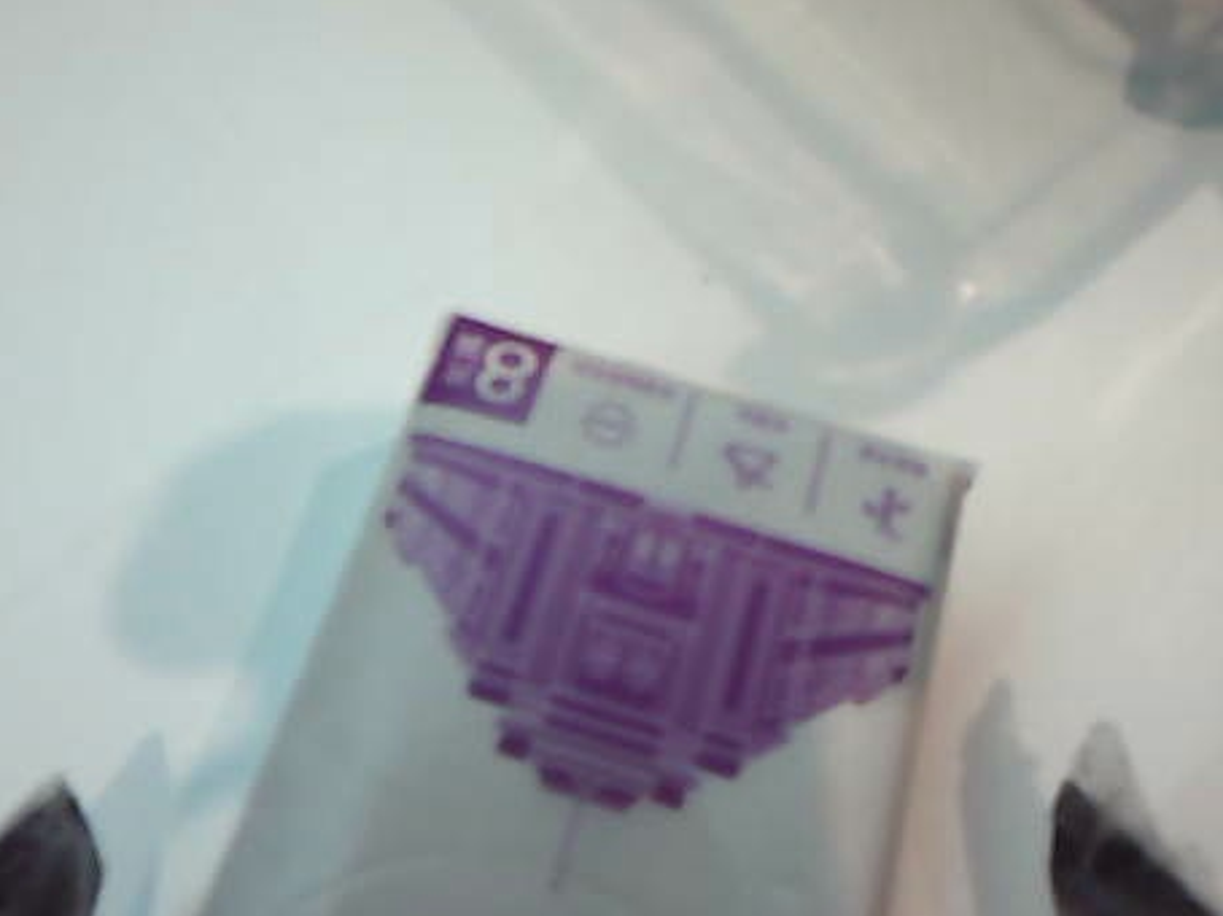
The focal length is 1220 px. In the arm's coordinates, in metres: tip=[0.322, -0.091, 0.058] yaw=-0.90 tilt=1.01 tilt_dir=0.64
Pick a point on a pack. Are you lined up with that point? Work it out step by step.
Pack: at (612, 709)
Where the gripper would land, going straight down: (569, 831)
Error right in the picture: about 0.003 m
Error up in the picture: about 0.009 m
Picture right, in the arm's axes = (cos(yaw), sin(yaw)) = (cos(-0.90), sin(-0.90)) = (0.622, -0.783)
Picture up, in the arm's axes = (-sin(yaw), cos(yaw)) = (0.783, 0.622)
Move = error right * picture right + error up * picture up = 0.003 * (0.622, -0.783) + 0.009 * (0.783, 0.622) = (0.009, 0.003) m
Goal = tip + move = (0.322, -0.091) + (0.009, 0.003) = (0.331, -0.088) m
Length of the move = sqrt(0.009^2 + 0.003^2) = 0.009 m
Lined up (within 0.02 m)? 0.009 < 0.02, so yes
